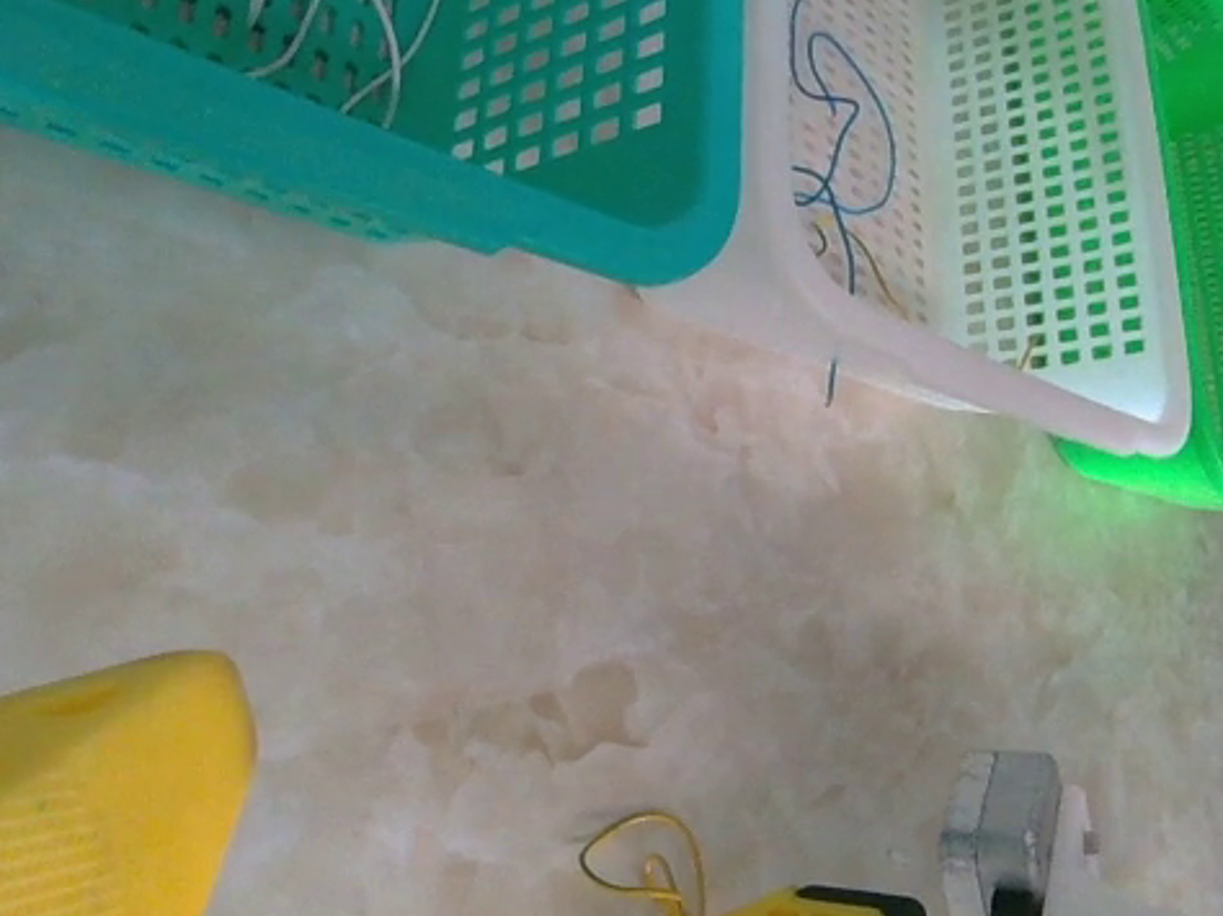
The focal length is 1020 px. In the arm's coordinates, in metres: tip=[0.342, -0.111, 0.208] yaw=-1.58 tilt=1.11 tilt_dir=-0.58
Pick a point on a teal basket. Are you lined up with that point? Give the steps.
Teal basket: pixel (566, 125)
Going straight down, the gripper lands at: (92, 732)
Error right in the picture ≈ 0.061 m
Error up in the picture ≈ 0.153 m
Picture right, in the arm's axes = (cos(yaw), sin(yaw)) = (cos(-1.58), sin(-1.58)) = (-0.009, -1.000)
Picture up, in the arm's axes = (-sin(yaw), cos(yaw)) = (1.000, -0.009)
Move = error right × picture right + error up × picture up = 0.061 × (-0.009, -1.000) + 0.153 × (1.000, -0.009) = (0.152, -0.062) m
Goal = tip + move = (0.342, -0.111) + (0.152, -0.062) = (0.494, -0.173) m
Distance to move = √(0.152² + (-0.062)²) = 0.164 m
Lined up (within 0.02 m)? 0.164 ≥ 0.02, so no
